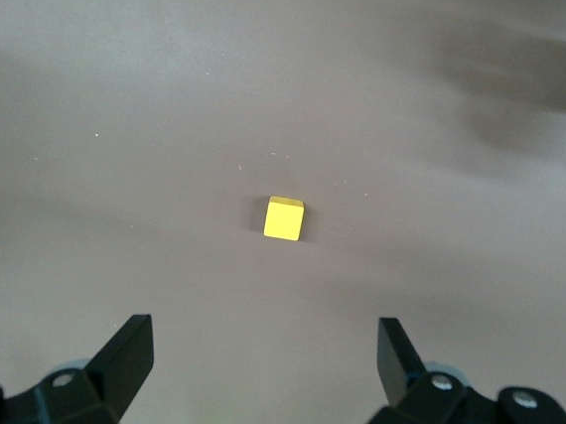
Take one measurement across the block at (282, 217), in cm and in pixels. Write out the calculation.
Real size ~ 5.4 cm
Edge pixels: (265, 215), (303, 221)
Size in the image = sqrt((303 - 265)**2 + (221 - 215)**2) = 38 px
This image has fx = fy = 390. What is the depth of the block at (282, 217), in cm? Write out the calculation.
Distance = focal length * real size / size in the image = 390 * 5.4 / 38 = 55.4 cm
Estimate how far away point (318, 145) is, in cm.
56.7
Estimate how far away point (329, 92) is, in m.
0.554
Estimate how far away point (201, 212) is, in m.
0.587
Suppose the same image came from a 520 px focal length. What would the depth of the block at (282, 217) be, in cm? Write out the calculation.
Distance = focal length * real size / size in the image = 520 * 5.4 / 38 = 73.9 cm
